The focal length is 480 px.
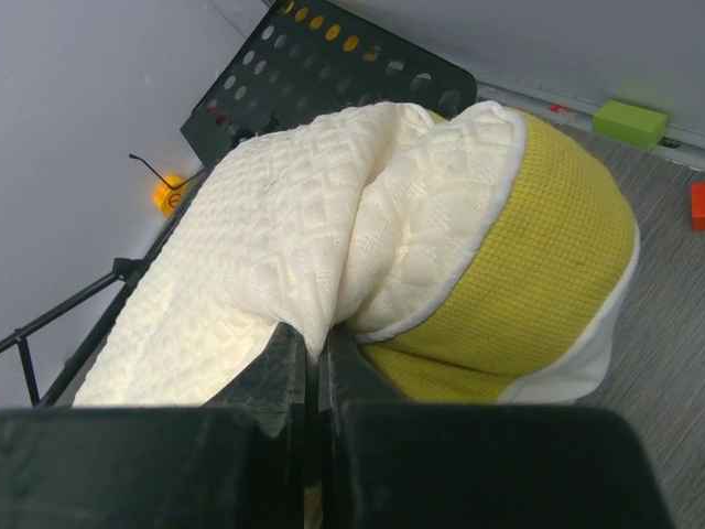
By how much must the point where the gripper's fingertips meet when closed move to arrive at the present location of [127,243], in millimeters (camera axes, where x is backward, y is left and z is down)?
(-583, 344, -54)

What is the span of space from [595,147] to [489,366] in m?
0.344

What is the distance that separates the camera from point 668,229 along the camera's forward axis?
0.353 metres

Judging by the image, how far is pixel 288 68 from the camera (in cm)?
59.0

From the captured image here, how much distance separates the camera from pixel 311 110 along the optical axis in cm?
53.8

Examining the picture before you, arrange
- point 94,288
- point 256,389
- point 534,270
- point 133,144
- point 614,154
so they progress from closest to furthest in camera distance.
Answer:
point 256,389 < point 534,270 < point 614,154 < point 94,288 < point 133,144

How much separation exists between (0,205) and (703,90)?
2.465ft

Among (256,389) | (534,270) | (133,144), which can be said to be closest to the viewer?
(256,389)

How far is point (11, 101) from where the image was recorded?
1.801 feet

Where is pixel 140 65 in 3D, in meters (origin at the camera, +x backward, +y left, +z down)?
(-0.624, 0.285, -0.267)

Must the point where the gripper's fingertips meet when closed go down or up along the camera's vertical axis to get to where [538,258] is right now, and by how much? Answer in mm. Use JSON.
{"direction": "up", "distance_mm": 21}

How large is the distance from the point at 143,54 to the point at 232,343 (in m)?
0.609

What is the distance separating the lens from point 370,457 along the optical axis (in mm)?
33

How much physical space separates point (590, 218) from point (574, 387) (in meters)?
0.048

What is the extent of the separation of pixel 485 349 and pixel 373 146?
6.1 cm

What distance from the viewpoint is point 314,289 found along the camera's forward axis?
11.5 centimetres

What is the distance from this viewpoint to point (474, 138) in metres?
0.121

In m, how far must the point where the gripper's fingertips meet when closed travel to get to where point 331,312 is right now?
0.037

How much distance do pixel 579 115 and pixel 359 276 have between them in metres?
0.411

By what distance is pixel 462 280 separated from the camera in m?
0.111

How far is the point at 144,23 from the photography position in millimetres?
603

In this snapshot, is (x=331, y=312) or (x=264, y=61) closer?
(x=331, y=312)

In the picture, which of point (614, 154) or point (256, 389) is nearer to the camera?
point (256, 389)

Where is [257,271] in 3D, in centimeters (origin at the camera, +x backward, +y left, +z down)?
(-14.1, 2.9, 0.2)

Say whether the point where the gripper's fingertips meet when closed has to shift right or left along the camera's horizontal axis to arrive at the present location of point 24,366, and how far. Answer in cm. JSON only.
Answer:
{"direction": "left", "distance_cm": 41.3}

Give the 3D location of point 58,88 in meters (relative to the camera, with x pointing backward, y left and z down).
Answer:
(-0.575, 0.369, -0.221)
